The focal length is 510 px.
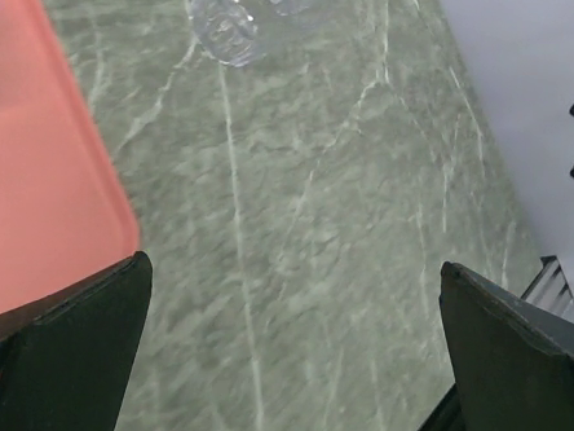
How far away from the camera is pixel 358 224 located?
48.0 cm

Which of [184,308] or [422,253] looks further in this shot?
[422,253]

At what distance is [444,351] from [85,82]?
0.419m

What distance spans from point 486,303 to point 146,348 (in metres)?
0.273

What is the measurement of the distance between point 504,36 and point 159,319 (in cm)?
57.1

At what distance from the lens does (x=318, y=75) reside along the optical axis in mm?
485

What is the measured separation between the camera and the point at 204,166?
0.388 metres

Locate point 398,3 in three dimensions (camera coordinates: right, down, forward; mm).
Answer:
(135, -255, 598)

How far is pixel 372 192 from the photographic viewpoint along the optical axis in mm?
501

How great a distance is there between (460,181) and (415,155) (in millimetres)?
88

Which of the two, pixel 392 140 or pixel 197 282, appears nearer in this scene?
pixel 197 282

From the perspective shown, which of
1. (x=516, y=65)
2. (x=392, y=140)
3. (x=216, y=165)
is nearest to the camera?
(x=216, y=165)

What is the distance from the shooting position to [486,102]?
69.8 centimetres

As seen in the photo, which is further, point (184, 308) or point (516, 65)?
point (516, 65)

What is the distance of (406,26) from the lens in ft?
1.962

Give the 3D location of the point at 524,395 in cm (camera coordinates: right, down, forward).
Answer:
(4.2, 3.2, 8.7)

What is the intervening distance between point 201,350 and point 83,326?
0.258 metres

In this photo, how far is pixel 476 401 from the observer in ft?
0.370

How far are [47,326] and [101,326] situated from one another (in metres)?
0.023

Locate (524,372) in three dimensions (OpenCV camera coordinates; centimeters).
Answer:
(4.2, 2.8, 8.7)

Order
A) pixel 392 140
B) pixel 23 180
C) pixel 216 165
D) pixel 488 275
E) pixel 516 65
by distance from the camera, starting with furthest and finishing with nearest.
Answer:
pixel 516 65 → pixel 488 275 → pixel 392 140 → pixel 216 165 → pixel 23 180

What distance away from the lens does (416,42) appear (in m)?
0.606

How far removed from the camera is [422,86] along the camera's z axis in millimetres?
593
